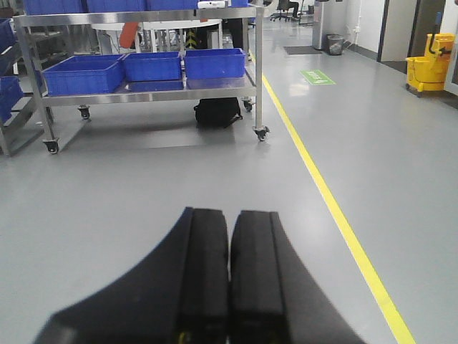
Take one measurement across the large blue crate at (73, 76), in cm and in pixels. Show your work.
Physical span: about 50.7 cm
Endpoints: (45, 78), (124, 74)
Span in pixels = sqrt((124 - 45)^2 + (78 - 74)^2) = 79 px
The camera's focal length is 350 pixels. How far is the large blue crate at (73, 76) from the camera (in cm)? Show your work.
Distance from the camera = focal length * physical span / span in pixels = 350 * 50.7 / 79 = 224.6 cm
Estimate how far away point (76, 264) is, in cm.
140.6
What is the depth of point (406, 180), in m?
1.93
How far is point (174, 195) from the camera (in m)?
1.84
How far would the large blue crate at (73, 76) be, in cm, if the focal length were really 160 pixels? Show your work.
Distance from the camera = focal length * physical span / span in pixels = 160 * 50.7 / 79 = 102.7 cm
